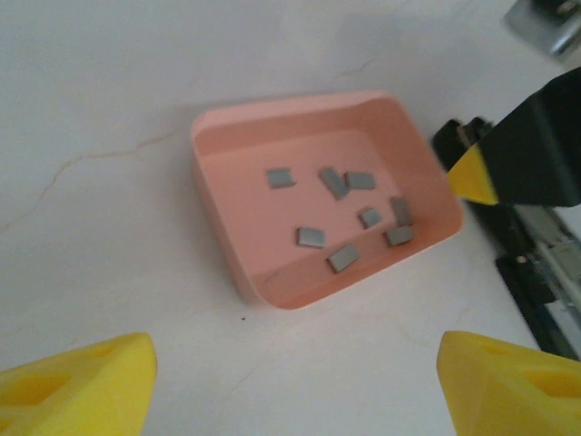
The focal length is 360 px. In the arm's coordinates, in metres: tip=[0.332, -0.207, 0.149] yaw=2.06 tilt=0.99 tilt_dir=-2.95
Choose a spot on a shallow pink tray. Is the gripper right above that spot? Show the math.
Shallow pink tray: pixel (359, 131)
Going straight down, the gripper lands at: (205, 379)
Offset right in the image ≈ 0.115 m
Offset up in the image ≈ 0.205 m
Image right, in the arm's axes = (cos(yaw), sin(yaw)) = (cos(2.06), sin(2.06)) = (-0.470, 0.883)
Image up, in the arm's axes = (-sin(yaw), cos(yaw)) = (-0.883, -0.470)
Move = offset right × image right + offset up × image up = 0.115 × (-0.470, 0.883) + 0.205 × (-0.883, -0.470) = (-0.235, 0.005) m
Goal = tip + move = (0.332, -0.207) + (-0.235, 0.005) = (0.097, -0.202) m
Distance to move = √((-0.235)² + 0.005²) = 0.235 m
Lined up (within 0.02 m)? 0.235 ≥ 0.02, so no
